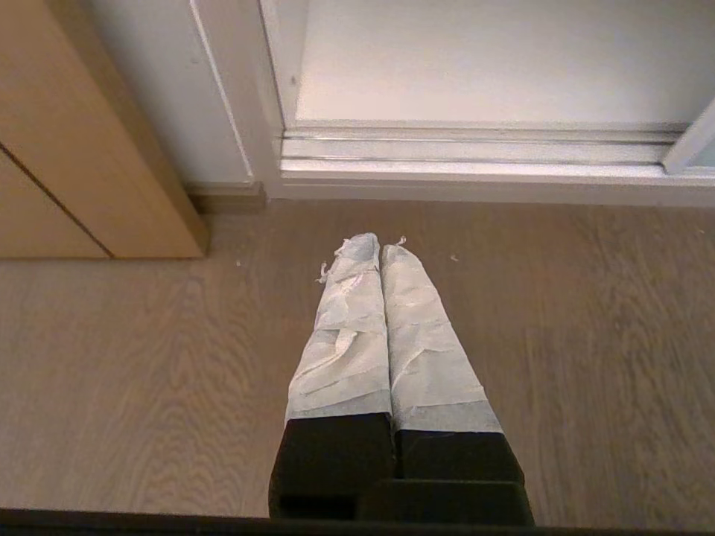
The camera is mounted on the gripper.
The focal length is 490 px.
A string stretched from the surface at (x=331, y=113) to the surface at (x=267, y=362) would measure 45 centimeters.
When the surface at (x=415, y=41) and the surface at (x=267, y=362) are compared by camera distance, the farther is the surface at (x=415, y=41).
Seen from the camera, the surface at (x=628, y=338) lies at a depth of 77 centimeters.
